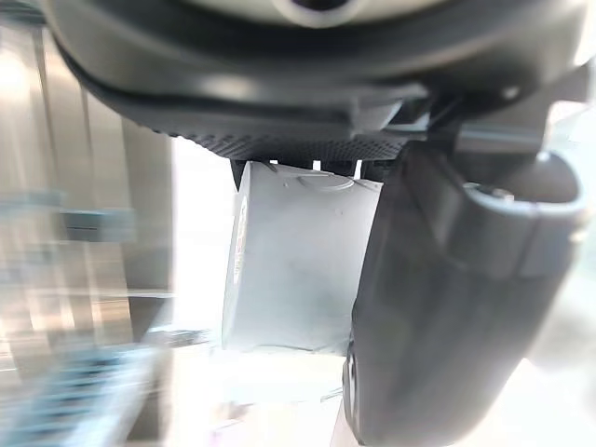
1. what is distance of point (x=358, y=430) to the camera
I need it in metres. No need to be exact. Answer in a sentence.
The depth is 0.08 metres.
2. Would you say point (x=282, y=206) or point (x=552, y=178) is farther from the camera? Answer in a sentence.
I'd go with point (x=282, y=206).
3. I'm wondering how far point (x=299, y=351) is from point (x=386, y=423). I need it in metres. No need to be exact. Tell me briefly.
approx 0.03 metres
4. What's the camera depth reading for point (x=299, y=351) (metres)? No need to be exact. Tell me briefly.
Estimated at 0.08 metres.
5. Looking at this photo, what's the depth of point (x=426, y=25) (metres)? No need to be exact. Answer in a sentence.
I'd say 0.04 metres.
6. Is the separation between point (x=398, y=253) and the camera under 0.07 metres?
Yes.
